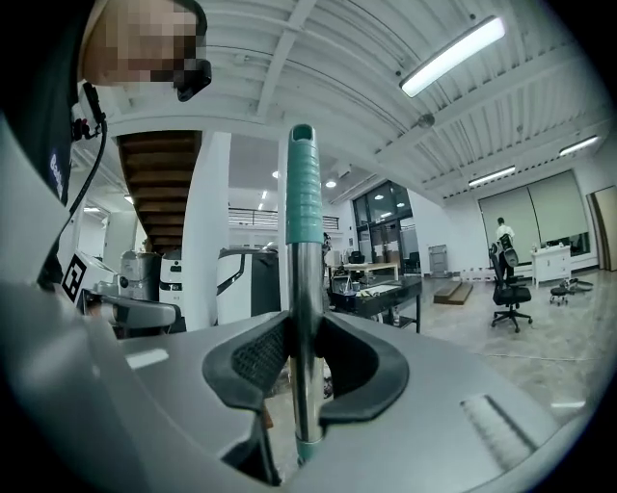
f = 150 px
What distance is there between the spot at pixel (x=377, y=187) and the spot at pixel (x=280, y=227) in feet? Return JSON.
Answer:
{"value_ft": 23.1}
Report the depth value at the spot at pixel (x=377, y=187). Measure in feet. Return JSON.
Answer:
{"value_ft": 22.0}
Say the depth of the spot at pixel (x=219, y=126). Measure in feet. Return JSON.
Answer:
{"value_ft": 3.9}
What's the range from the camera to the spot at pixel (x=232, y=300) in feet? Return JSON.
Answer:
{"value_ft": 4.2}
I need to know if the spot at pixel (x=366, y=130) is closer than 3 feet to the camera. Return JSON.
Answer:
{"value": false}
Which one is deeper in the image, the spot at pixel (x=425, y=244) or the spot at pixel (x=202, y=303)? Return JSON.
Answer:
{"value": "spot at pixel (x=425, y=244)"}
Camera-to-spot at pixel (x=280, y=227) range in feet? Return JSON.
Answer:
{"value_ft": 4.2}
